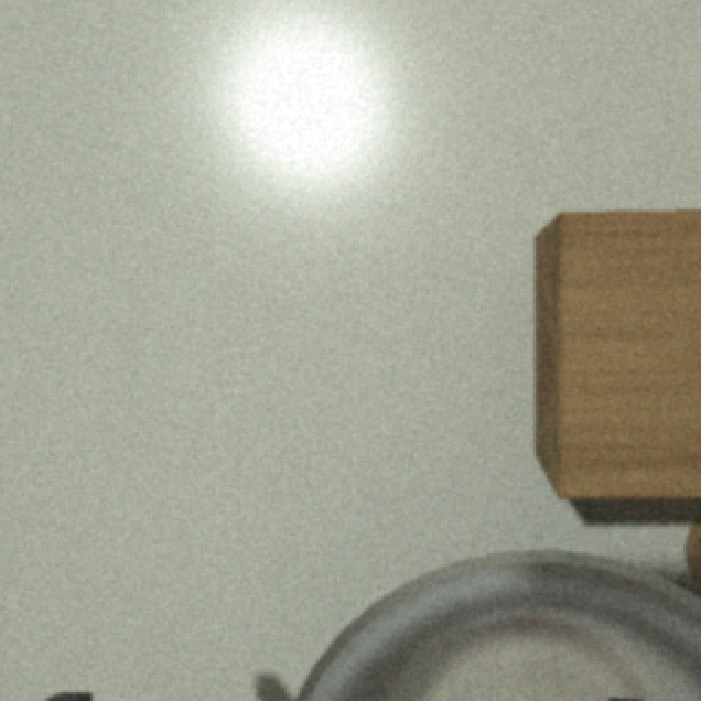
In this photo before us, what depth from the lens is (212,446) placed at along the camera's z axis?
233 mm

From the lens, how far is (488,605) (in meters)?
0.217

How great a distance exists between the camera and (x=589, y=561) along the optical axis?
18.9cm

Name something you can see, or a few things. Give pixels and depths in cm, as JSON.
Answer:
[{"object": "cube", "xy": [693, 353], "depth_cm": 16.2}]

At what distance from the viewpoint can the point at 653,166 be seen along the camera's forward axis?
215 millimetres

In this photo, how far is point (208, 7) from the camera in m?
0.228

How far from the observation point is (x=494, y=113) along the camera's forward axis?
22.0 centimetres

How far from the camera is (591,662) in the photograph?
0.718 ft

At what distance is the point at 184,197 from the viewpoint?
0.231 meters
